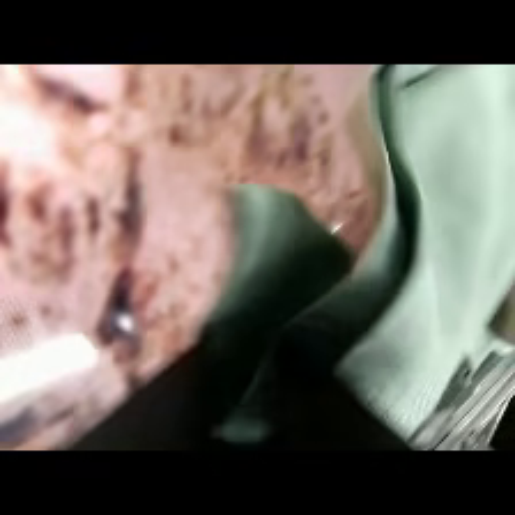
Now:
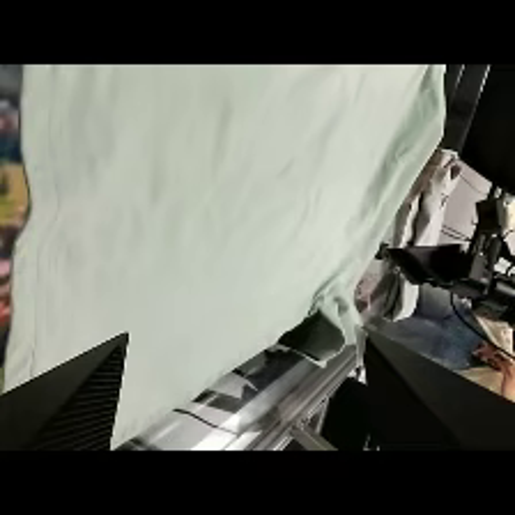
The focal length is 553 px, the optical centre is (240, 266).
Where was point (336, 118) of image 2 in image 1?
out of view
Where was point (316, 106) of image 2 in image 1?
out of view
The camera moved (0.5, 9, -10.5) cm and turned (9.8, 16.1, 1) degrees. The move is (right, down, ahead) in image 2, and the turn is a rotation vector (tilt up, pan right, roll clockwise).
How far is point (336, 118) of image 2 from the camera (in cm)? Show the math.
Match in image 1: out of view, so can't triangulate
Depth ≈ 50.4 cm
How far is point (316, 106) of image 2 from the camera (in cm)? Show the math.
Match in image 1: out of view, so can't triangulate
Depth ≈ 46.0 cm
